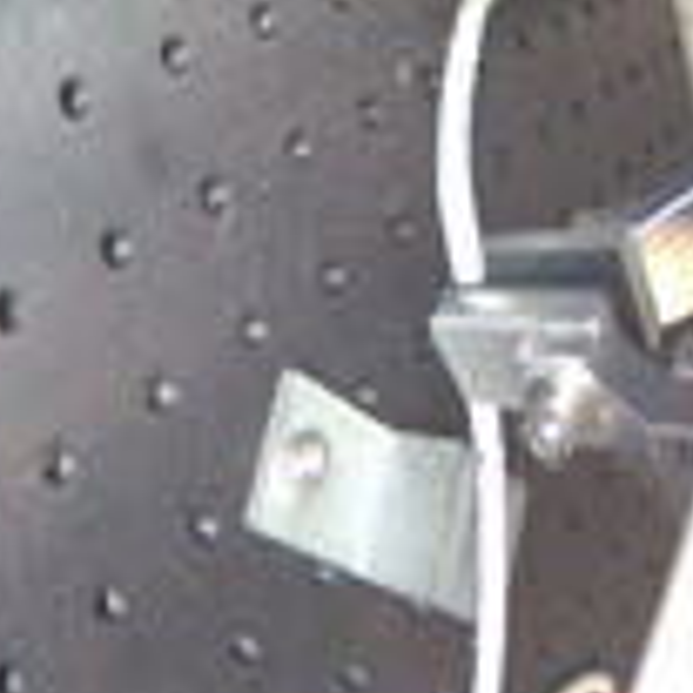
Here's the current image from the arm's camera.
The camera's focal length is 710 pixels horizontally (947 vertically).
- Tell me how far it is between the grey angle clip seen at (373, 501) and the spot at (393, 137). (in cm)
- 7.1 cm.
- Give me the direct distance from the spot at (191, 312) to the spot at (272, 655). (in cm)
- 6.4 cm.
- What is the distance between the camera and the grey angle clip seen at (373, 501) (cm)?
- 17.7 cm.
- Pick the farther one: the spot at (23, 494) or the spot at (272, 655).
- The spot at (272, 655).
- depth check: the spot at (608, 689) beyond the spot at (191, 312)? (Y/N)
- Y.
